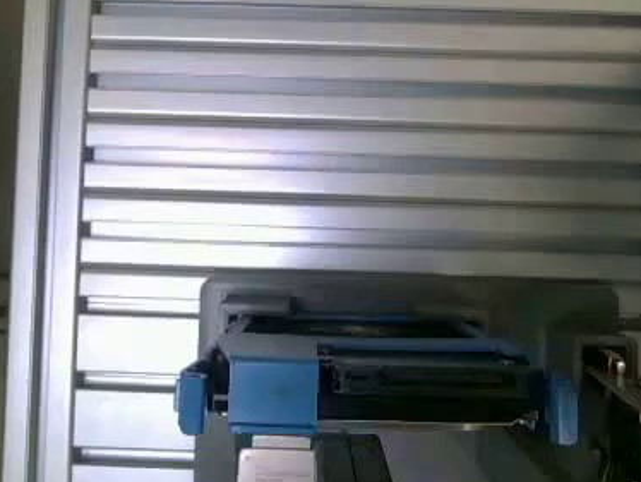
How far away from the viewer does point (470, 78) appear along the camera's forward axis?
0.353 m

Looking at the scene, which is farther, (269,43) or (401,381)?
(269,43)

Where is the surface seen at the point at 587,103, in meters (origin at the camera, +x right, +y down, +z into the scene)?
(0.140, -0.072, 0.354)

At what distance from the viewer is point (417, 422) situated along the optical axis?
0.203 metres

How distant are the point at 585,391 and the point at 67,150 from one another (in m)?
0.284

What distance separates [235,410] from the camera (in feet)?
0.638

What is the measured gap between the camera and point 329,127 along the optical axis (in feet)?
1.159

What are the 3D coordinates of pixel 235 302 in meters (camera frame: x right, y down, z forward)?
(-0.039, 0.028, 0.315)

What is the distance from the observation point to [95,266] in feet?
1.171

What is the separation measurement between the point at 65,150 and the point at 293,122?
12.2 cm

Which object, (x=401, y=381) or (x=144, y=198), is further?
(x=144, y=198)

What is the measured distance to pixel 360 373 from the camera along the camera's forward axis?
0.203 metres

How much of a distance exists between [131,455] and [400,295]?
0.164 m

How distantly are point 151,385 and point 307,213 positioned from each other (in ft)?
0.399

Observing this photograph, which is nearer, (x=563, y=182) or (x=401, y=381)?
(x=401, y=381)

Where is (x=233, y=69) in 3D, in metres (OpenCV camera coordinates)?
(-0.046, -0.091, 0.352)

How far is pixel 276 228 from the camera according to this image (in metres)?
0.354

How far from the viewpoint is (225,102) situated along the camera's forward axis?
1.157ft

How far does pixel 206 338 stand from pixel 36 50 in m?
0.178

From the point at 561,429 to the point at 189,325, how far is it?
211mm

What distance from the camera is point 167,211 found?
13.94 inches
